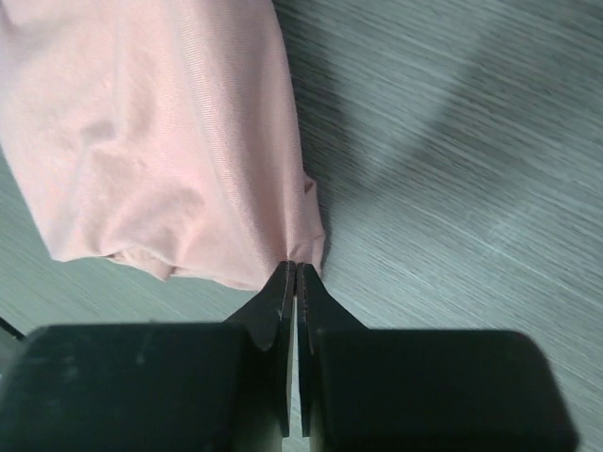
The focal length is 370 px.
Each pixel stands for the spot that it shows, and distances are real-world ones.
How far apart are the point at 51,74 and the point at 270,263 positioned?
0.538ft

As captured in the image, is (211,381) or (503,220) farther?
(503,220)

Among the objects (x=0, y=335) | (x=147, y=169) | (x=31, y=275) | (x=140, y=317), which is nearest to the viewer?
(x=147, y=169)

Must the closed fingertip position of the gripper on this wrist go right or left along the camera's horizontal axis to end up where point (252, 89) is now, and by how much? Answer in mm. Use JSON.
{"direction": "left", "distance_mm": 19}

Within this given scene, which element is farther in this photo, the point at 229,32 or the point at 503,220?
the point at 503,220

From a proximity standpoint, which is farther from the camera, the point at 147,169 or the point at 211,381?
the point at 147,169

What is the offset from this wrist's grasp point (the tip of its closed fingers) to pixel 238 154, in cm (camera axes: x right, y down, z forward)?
(-2.5, -4.9, 1.2)

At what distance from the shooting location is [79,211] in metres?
0.225

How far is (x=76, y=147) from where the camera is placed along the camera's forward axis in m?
0.218

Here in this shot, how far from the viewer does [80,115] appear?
210mm

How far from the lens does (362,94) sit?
172 mm

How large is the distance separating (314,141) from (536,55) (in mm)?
101

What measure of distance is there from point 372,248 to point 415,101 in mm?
79

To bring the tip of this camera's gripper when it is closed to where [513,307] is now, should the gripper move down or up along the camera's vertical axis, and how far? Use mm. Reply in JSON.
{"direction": "down", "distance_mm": 23}

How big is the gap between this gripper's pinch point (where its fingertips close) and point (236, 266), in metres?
0.077

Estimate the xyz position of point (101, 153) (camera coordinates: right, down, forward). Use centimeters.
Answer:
(-11.6, -4.1, 21.0)

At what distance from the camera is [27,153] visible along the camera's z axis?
234 mm

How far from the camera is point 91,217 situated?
22.5 cm

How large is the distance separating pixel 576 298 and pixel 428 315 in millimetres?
69

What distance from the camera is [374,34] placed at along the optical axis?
0.160m

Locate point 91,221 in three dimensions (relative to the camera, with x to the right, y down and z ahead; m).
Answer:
(-0.131, -0.002, 0.226)

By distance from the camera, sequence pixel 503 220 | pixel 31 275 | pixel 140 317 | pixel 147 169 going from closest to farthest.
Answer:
pixel 503 220
pixel 147 169
pixel 140 317
pixel 31 275

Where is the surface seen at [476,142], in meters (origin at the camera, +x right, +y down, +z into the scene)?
(0.076, -0.036, 0.161)

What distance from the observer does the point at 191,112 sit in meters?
0.181

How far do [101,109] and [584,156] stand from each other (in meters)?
0.237

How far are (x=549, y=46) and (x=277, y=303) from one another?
0.140 m

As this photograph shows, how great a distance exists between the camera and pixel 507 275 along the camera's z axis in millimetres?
178
